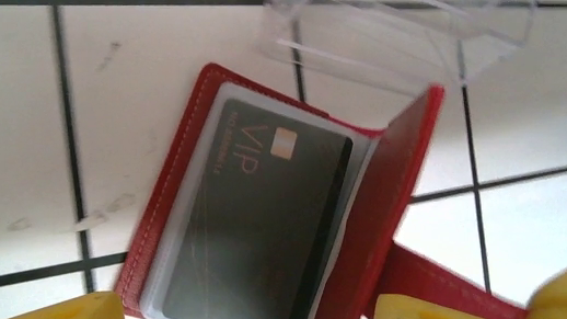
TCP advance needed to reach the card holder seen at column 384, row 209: 1 inch
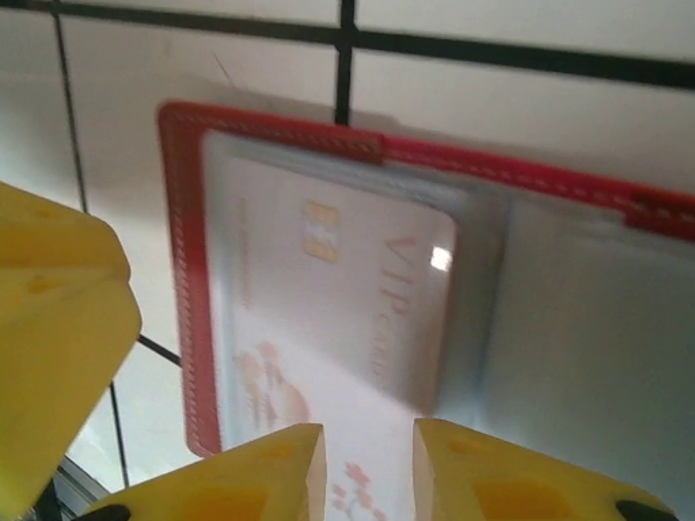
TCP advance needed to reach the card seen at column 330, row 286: 1 inch
